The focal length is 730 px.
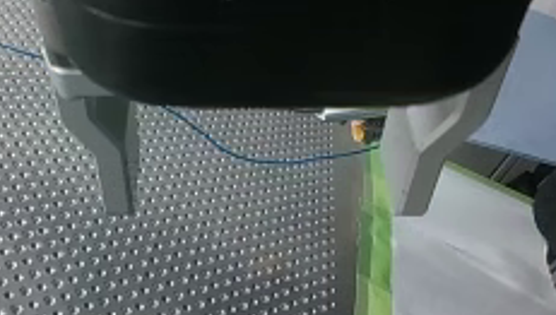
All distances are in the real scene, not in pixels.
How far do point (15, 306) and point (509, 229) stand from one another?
2.355 feet

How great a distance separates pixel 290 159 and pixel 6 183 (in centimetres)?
36.8

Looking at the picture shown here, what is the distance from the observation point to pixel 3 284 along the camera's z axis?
1.816 feet

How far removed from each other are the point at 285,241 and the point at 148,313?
8.13 inches

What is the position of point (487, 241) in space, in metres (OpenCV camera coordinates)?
(0.273, 0.111, 0.991)

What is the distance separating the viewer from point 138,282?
2.039 ft

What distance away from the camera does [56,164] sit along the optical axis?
69.1 cm

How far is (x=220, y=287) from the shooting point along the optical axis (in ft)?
2.186

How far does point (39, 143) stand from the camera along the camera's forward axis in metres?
0.705

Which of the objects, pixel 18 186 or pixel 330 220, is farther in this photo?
pixel 330 220

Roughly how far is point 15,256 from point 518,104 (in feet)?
2.853

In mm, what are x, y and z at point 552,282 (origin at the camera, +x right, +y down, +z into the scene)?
(363, 167, 1014)

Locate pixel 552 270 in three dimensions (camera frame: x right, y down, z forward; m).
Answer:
(0.382, 0.159, 1.068)

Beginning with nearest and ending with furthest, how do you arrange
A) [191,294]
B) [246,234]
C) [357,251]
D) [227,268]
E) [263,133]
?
[191,294] < [227,268] < [246,234] < [357,251] < [263,133]

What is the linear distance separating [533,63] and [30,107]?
0.905 meters

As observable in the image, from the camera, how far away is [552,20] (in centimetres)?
146.7

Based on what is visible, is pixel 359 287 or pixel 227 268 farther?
pixel 359 287

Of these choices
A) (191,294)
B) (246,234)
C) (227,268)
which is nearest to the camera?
(191,294)

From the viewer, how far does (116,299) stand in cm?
59.6

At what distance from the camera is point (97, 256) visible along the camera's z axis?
62.4 cm

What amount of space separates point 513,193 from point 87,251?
725mm

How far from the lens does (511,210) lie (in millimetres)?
1088

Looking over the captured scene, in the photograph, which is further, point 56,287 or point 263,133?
point 263,133
